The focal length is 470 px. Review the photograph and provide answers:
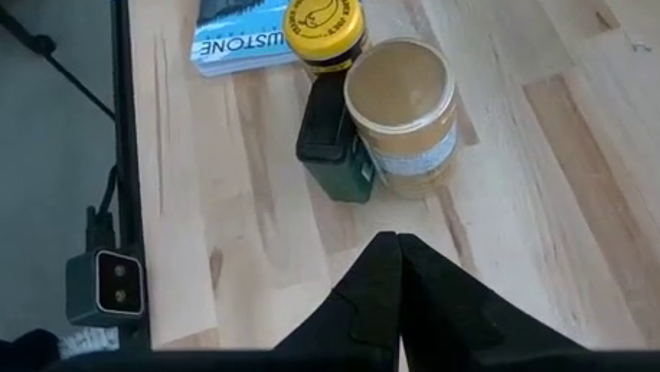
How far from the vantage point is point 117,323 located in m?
0.337

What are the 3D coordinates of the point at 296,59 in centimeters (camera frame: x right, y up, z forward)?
(-2.9, 11.0, 40.6)

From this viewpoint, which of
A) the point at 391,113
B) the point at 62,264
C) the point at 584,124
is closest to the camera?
the point at 391,113

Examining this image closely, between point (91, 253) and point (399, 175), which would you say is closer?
point (399, 175)

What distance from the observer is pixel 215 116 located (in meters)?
0.410

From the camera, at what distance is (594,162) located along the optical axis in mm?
312

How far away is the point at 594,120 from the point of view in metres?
0.321

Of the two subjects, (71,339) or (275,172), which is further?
(71,339)

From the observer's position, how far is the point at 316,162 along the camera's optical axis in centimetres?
27.8

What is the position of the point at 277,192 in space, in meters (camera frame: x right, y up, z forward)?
(-0.040, -0.005, 0.368)

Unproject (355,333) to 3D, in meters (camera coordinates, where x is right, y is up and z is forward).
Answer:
(0.003, -0.019, 0.061)

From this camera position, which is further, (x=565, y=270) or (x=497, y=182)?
(x=497, y=182)

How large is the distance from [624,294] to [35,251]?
4.939 ft

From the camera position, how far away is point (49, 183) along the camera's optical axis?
145.3cm

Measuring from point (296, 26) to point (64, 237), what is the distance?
133.3cm

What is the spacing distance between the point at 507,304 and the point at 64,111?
173.6cm

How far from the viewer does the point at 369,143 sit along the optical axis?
26.3 centimetres

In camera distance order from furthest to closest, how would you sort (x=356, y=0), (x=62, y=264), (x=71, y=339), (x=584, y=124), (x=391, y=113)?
(x=62, y=264) → (x=71, y=339) → (x=584, y=124) → (x=356, y=0) → (x=391, y=113)

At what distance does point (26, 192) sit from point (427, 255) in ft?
5.464

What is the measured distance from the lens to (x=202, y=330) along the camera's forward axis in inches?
13.62

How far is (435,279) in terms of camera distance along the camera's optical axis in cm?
7.9

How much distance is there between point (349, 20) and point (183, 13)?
0.258 meters

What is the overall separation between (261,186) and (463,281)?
1.004 feet
